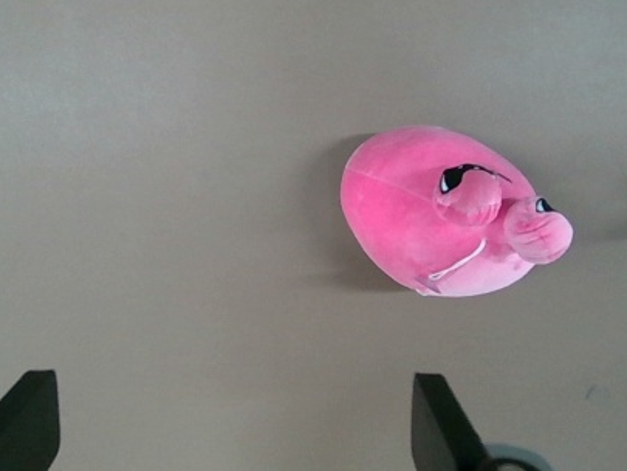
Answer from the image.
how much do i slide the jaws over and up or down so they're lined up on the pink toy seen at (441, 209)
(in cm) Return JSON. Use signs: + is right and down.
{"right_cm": 14.2, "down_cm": -1.3}

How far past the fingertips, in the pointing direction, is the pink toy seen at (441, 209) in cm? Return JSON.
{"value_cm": 30.7}

